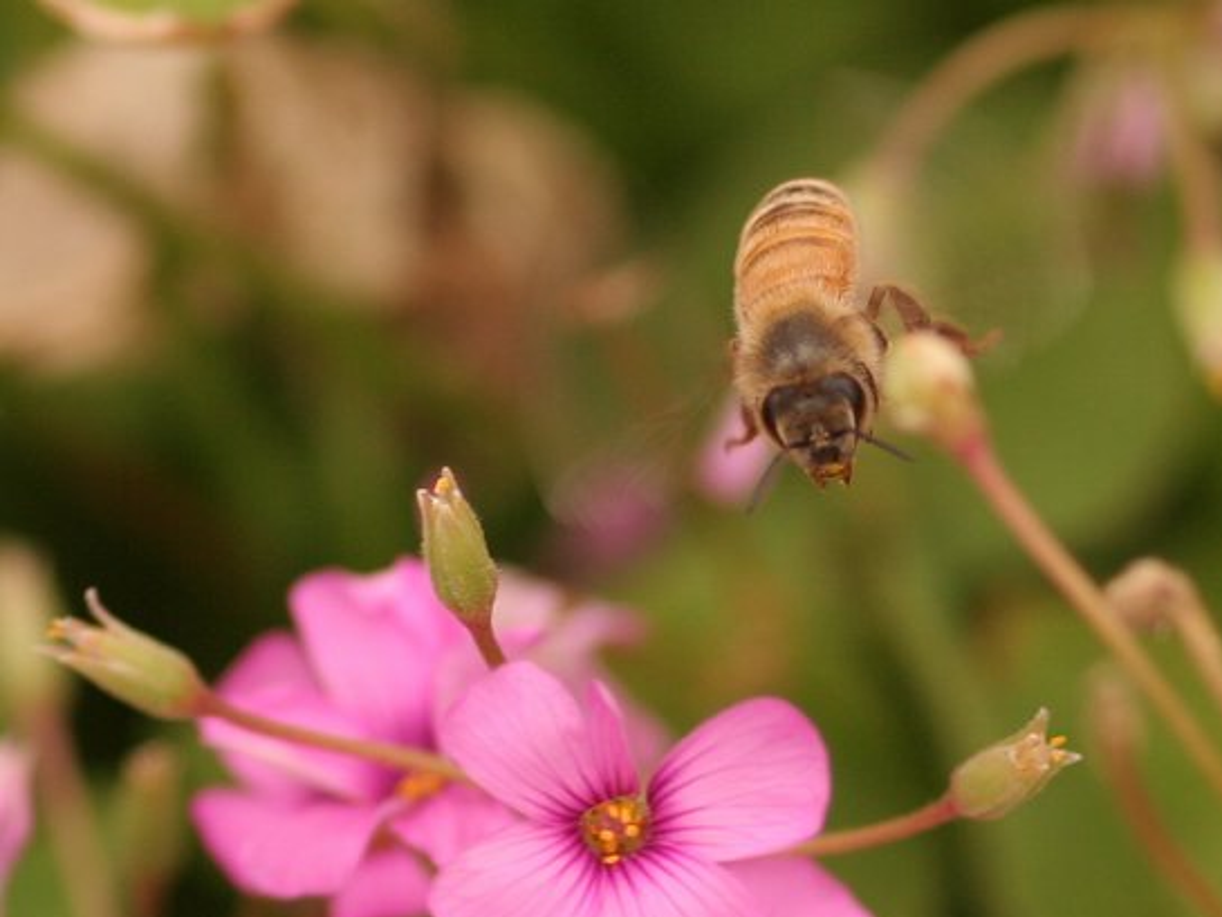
Tell me the distance from the viewpoint to the honey bee near (808, 330).
A: 13.7 cm
B: 20.4 cm
=> A
What's the distance to the unopened bud near (128, 664) from the camera position?
A: 2.9 cm
B: 6.1 cm
C: 12.8 cm
D: 27.0 cm
=> C
How wide is the pink flower near (364, 698), for grasping purposes in centimeters?
=> 1.6 cm
Give the 3D distance separating the pink flower near (364, 698) and the unopened bud near (128, 664). I need it in centimeters.
=> 1.3 cm
